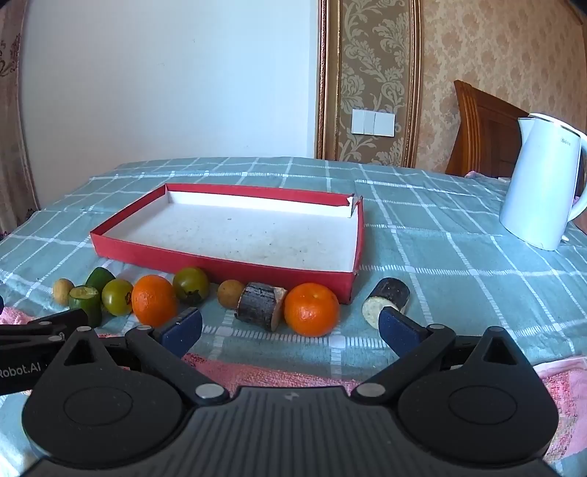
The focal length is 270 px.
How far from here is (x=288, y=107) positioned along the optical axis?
90.3cm

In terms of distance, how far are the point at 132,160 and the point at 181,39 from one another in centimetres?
48.8

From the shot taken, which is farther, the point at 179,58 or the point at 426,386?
the point at 179,58

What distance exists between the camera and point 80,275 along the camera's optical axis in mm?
261

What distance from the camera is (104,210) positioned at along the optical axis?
42.4 cm

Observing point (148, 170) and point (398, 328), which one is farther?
point (148, 170)

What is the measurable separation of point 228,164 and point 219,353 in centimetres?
56.3

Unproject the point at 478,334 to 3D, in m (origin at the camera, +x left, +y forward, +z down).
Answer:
(-0.175, 0.202, 0.083)

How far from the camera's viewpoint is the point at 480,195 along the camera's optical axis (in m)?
0.562

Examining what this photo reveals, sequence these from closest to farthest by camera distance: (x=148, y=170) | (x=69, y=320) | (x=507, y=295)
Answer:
(x=69, y=320) < (x=507, y=295) < (x=148, y=170)

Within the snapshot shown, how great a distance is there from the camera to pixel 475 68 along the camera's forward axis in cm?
86.5

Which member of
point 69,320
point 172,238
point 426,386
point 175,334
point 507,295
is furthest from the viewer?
point 172,238

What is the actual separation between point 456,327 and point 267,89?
36.58 inches

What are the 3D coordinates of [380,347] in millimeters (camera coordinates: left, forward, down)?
(-72, 202, 82)

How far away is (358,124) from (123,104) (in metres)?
0.872

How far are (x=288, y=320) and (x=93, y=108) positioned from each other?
1090 millimetres

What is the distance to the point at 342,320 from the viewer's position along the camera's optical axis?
0.229 meters

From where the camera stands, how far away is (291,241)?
0.337m

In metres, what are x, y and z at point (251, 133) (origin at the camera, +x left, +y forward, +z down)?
(0.144, 0.929, -0.401)

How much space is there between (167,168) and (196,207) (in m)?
0.331

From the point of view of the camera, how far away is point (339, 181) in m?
0.556

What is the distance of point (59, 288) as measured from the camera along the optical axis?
0.205 metres

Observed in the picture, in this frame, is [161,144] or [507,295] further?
[161,144]
